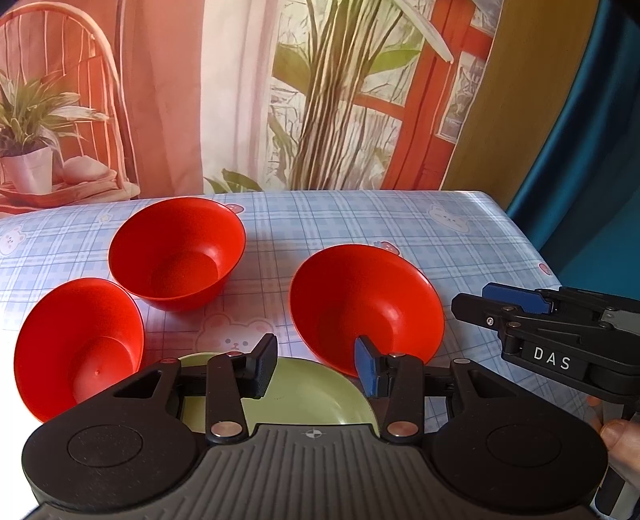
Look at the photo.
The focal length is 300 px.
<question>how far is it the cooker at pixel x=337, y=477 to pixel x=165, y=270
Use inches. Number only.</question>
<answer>Cooker not found.</answer>
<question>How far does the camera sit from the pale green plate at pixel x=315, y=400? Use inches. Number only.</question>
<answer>6.7</answer>
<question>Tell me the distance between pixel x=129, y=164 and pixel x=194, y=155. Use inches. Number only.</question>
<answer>4.1</answer>
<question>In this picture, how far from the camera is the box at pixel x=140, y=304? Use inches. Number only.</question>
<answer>Box not visible.</answer>
